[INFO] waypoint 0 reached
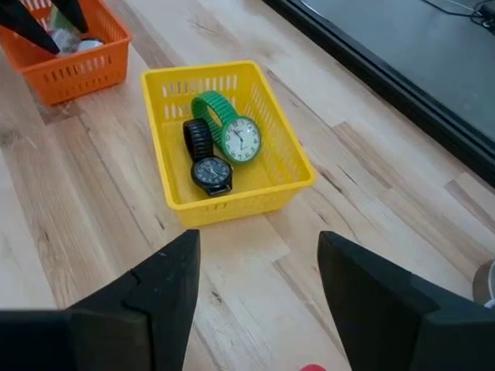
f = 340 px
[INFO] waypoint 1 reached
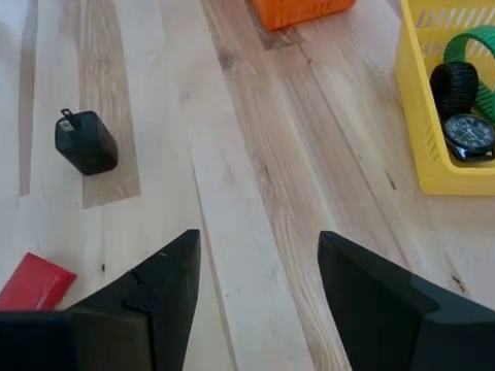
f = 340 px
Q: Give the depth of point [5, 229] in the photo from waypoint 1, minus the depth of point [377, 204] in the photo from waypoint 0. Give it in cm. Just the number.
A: -7.8
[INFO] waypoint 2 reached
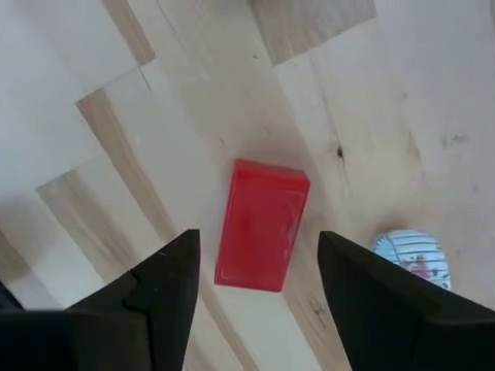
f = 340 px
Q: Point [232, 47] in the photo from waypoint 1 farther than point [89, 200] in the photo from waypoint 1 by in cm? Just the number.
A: 6.6
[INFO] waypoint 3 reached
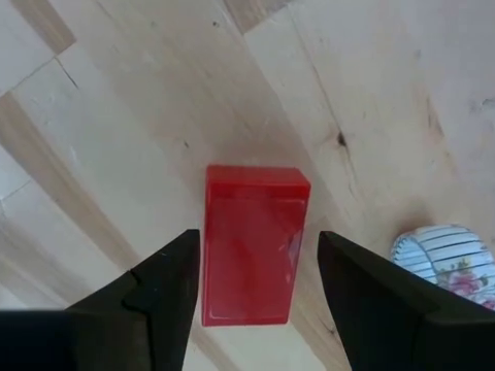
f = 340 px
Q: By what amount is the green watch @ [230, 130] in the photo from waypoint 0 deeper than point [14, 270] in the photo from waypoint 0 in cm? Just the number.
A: 6.3
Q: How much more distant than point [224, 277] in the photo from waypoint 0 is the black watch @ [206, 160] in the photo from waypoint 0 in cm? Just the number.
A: 4.3
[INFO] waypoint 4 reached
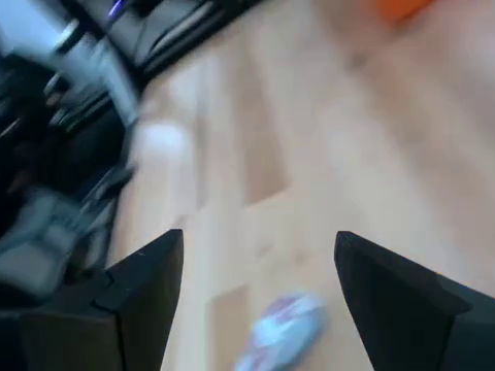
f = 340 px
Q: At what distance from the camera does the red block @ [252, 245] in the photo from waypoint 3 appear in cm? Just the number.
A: 11.7
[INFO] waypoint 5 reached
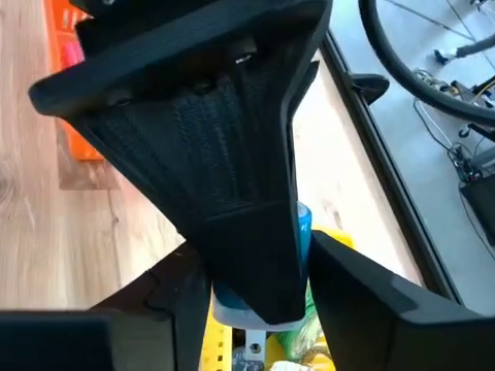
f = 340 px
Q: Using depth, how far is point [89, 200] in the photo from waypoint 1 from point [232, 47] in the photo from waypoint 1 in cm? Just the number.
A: 19.0
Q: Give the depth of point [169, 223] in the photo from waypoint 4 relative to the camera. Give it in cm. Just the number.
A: 35.9
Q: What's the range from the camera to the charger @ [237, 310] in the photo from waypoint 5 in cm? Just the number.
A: 9.8
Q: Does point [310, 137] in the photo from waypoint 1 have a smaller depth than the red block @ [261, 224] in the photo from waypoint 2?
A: No
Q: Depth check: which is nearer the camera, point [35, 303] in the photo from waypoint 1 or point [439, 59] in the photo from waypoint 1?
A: point [35, 303] in the photo from waypoint 1
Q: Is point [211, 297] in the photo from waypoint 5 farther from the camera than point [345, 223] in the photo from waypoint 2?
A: No
